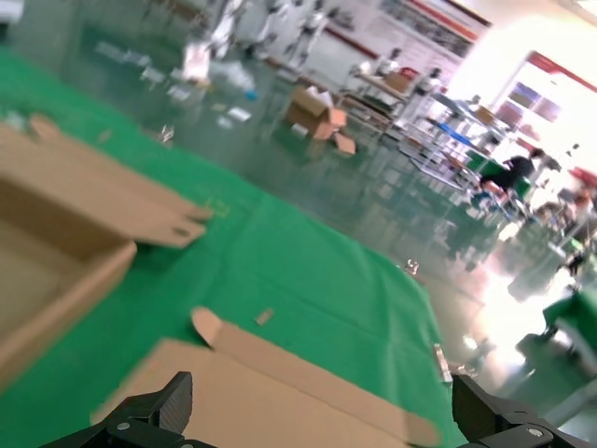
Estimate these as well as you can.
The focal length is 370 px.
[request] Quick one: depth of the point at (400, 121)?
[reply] ~614.9 cm
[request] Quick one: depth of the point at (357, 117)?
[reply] ~637.8 cm
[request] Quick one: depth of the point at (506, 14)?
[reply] ~557.4 cm
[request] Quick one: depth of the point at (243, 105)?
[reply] ~426.5 cm
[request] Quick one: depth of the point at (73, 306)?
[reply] ~29.9 cm
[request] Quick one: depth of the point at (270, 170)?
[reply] ~312.6 cm
